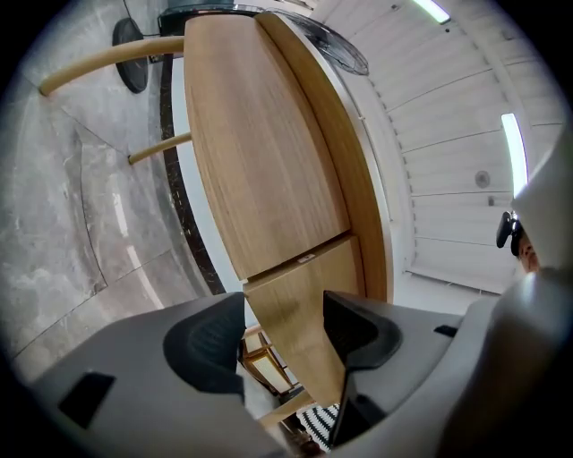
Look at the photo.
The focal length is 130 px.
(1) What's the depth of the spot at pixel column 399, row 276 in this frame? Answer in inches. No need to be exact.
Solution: 85
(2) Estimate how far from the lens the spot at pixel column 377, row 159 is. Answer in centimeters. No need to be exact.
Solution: 198
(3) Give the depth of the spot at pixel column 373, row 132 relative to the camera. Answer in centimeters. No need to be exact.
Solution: 187
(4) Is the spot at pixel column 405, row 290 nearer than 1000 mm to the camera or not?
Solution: No
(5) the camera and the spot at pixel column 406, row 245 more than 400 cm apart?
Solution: No
